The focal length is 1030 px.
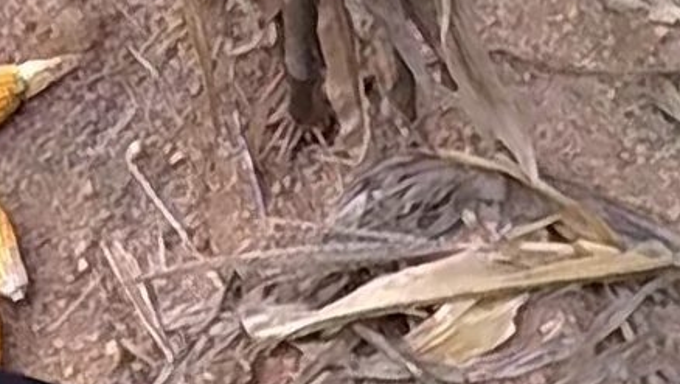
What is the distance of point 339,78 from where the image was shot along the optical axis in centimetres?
75.6

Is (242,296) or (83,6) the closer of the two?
(242,296)

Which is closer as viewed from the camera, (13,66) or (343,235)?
(343,235)

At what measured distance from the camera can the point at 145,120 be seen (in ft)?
2.997

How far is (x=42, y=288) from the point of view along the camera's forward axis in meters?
0.849

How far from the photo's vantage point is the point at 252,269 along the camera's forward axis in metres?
0.794

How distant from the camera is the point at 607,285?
809 mm

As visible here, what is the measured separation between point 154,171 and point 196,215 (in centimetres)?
6.0

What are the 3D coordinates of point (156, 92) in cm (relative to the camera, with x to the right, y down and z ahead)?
(-16.6, -9.0, 92.6)

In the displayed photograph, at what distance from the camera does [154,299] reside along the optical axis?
82.3 centimetres

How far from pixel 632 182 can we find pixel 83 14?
0.525m

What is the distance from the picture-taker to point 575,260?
0.785 meters

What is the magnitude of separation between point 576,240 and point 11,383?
1.602ft

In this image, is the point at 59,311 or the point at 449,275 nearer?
the point at 449,275

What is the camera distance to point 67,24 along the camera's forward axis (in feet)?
3.160

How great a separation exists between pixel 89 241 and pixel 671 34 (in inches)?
23.35

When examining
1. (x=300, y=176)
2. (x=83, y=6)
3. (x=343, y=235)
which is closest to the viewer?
(x=343, y=235)

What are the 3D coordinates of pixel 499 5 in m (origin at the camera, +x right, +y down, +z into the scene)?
(0.151, -0.177, 0.993)

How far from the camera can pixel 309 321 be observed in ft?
2.513

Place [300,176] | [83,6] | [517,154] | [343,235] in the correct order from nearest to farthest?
1. [517,154]
2. [343,235]
3. [300,176]
4. [83,6]

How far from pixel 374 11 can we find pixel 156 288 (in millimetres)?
283

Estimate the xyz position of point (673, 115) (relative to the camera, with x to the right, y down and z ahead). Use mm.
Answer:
(306, -70, 969)

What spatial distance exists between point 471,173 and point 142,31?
1.179ft
